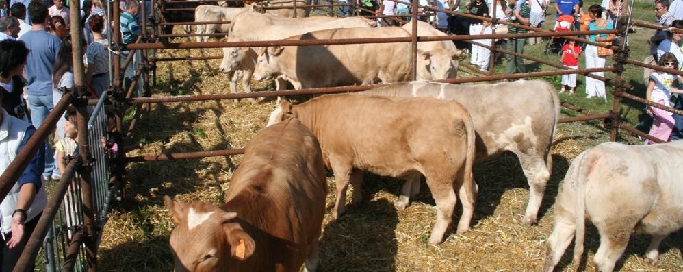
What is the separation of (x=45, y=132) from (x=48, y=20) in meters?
5.75

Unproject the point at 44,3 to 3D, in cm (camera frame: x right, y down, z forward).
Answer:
(-342, -152, 660)

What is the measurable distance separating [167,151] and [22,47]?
272 cm

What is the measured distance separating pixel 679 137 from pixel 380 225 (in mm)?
4860

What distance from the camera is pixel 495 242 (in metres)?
5.25

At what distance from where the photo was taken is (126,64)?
634 centimetres

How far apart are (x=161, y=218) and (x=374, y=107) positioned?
2.23m

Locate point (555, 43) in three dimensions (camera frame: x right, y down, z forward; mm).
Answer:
(5780, -2497, 15461)

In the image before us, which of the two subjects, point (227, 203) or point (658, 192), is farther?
point (658, 192)

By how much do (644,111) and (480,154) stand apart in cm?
555

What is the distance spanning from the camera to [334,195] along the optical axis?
6.06 meters

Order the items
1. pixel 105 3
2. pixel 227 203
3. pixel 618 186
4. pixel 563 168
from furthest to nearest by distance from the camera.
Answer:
pixel 105 3
pixel 563 168
pixel 618 186
pixel 227 203

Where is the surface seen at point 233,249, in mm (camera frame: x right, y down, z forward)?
(-513, 534, 2705)

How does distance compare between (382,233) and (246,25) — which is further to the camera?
(246,25)

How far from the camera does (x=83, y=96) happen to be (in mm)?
3543

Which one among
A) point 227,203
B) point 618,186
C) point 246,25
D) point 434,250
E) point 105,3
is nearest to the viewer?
point 227,203

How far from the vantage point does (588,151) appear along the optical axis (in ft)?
14.6

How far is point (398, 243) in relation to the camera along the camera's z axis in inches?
204

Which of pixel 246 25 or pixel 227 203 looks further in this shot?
pixel 246 25

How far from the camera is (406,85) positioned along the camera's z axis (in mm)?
6109

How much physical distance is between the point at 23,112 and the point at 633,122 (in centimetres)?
874

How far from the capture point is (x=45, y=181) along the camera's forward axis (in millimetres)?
6328

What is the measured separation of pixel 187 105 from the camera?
8742 millimetres
